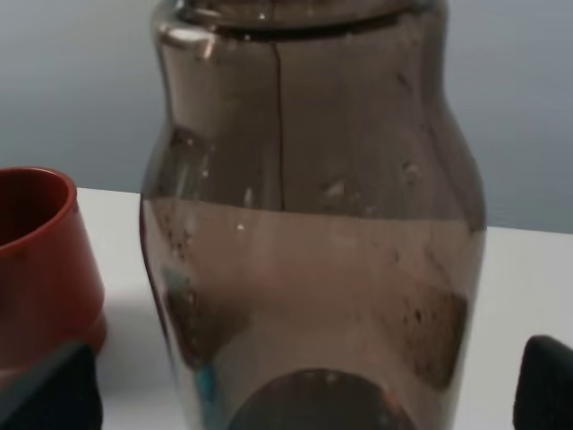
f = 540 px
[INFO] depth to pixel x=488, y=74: 41 centimeters
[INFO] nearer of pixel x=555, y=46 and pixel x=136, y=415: Pixel x=136, y=415
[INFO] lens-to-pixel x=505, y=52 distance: 40 centimeters
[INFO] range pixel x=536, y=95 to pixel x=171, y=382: 33 centimeters
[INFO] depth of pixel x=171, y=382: 26 centimeters
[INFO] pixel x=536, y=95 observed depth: 41 centimeters
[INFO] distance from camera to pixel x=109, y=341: 28 centimeters
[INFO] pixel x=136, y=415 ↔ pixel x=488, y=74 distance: 33 centimeters
